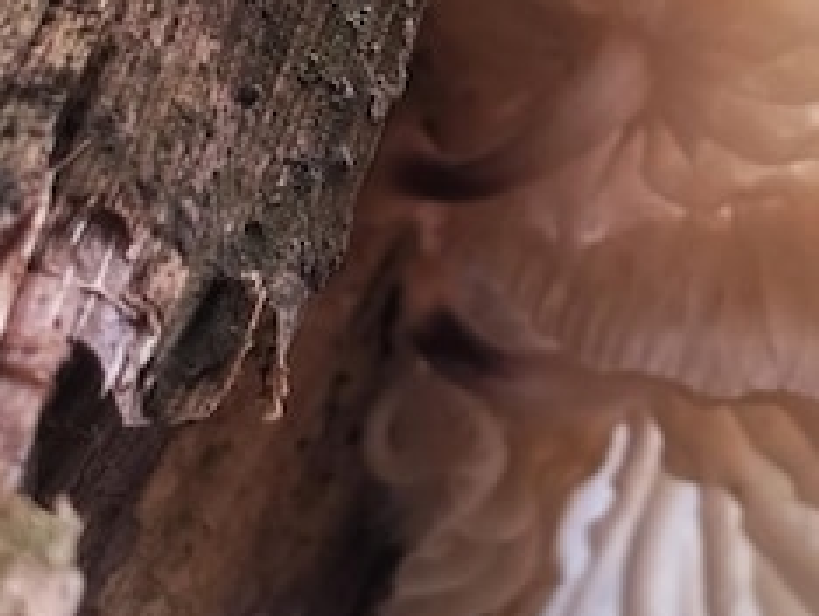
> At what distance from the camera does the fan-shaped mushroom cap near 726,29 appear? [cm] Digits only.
17.6
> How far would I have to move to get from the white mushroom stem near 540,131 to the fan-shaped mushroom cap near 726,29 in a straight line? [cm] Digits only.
1.1
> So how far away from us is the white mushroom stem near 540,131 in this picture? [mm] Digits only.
177
